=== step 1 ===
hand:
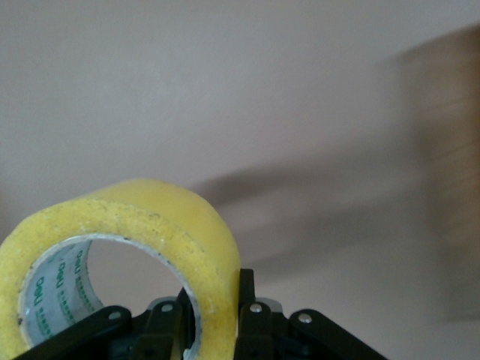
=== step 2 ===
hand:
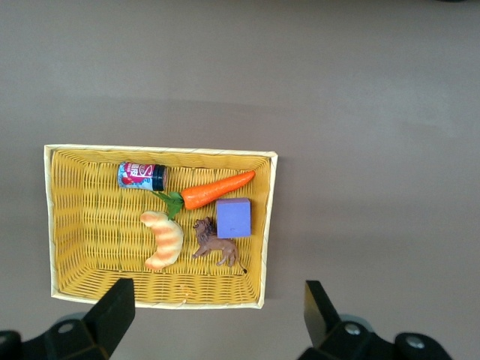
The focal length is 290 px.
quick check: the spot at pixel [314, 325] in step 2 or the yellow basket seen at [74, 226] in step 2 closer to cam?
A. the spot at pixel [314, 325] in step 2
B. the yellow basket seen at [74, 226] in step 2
A
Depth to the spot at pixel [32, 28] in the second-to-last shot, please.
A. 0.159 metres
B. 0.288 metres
B
